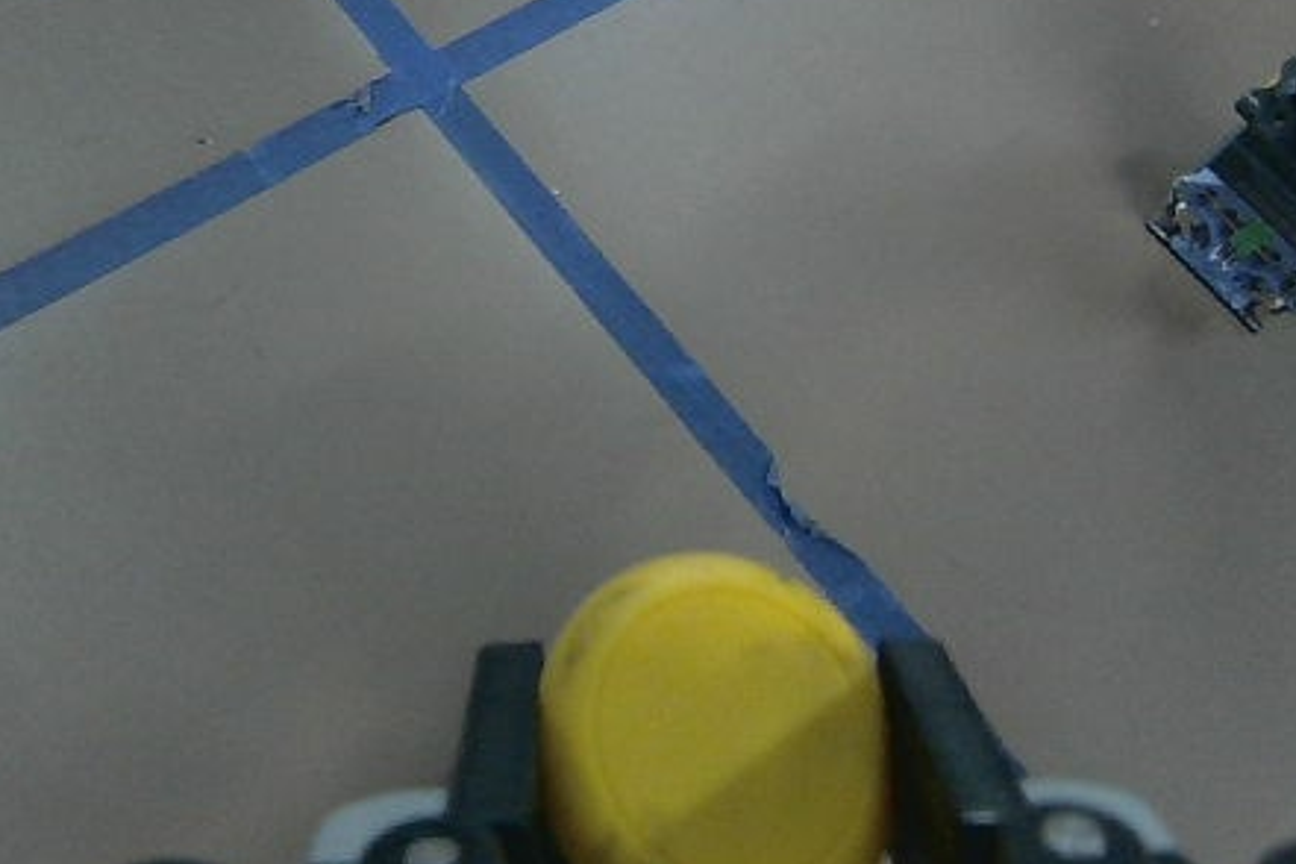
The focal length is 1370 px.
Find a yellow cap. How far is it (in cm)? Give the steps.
Position in the image: (715, 759)
Edge pixels: (545, 749), (886, 749)
Size in the image = 886 - 545 = 341 px
True size ≈ 3.3 cm
Depth = focal length * true size / size in the image = 1370 * 3.3 / 341 = 13.3 cm
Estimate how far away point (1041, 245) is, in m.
0.288
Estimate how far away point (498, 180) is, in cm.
27.2
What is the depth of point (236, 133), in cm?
26.7
